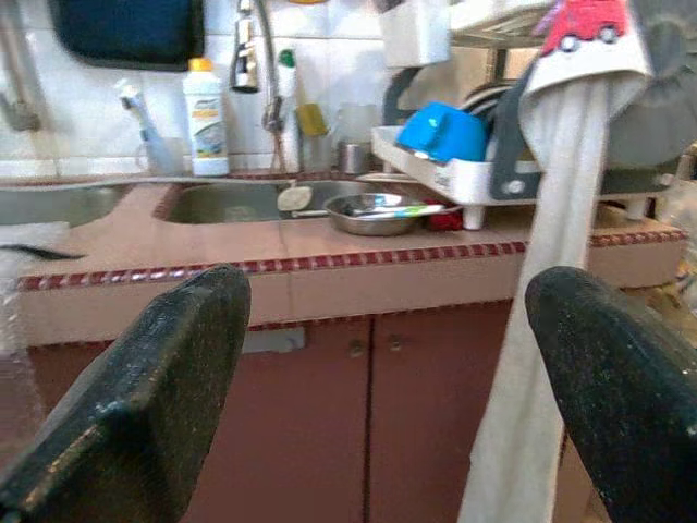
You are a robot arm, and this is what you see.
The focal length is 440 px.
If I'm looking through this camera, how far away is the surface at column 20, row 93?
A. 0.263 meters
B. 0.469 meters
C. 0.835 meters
C

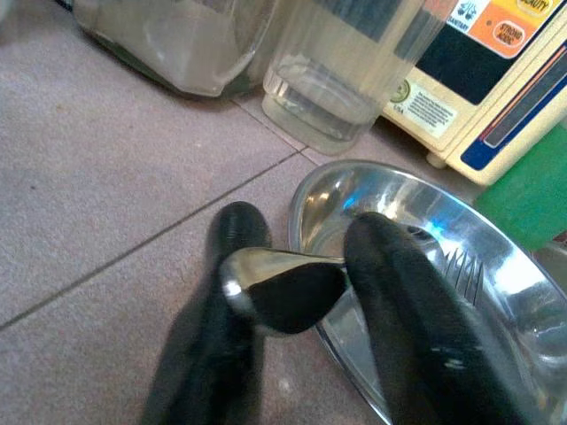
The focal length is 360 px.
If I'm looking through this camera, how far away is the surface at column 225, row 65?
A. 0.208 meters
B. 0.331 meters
A

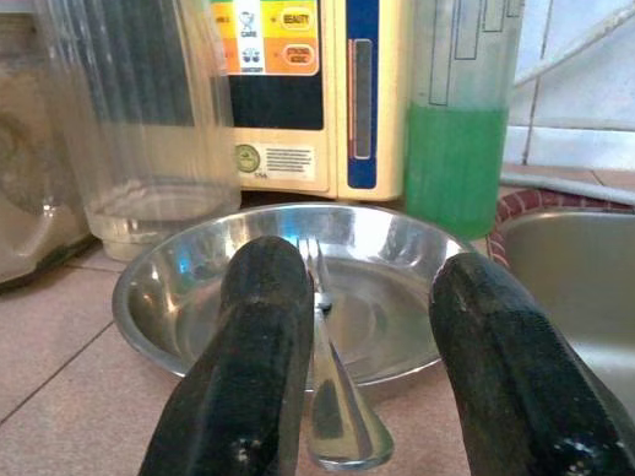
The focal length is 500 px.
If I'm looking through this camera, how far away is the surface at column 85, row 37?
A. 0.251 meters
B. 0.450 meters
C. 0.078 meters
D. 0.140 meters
A

